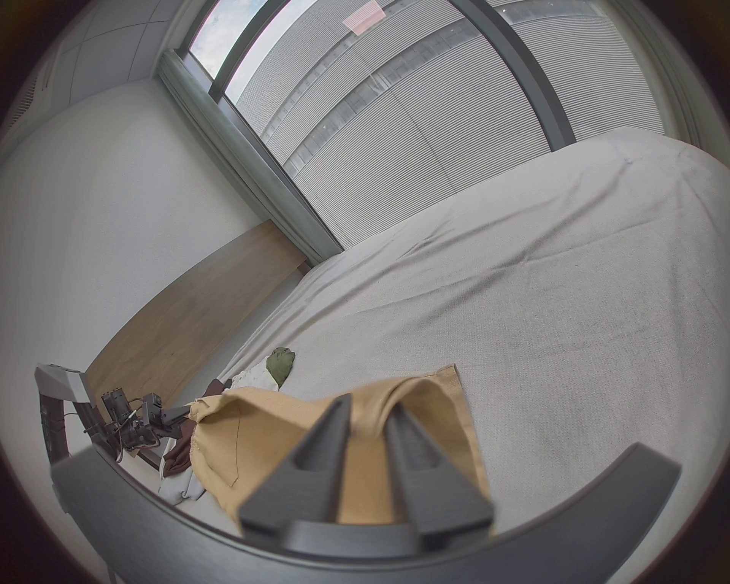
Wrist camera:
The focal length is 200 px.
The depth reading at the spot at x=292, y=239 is 1275 millimeters.
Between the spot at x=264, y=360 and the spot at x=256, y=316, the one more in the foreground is the spot at x=264, y=360.
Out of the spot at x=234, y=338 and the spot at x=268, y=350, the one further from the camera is the spot at x=234, y=338.
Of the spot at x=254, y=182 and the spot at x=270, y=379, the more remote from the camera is the spot at x=254, y=182.
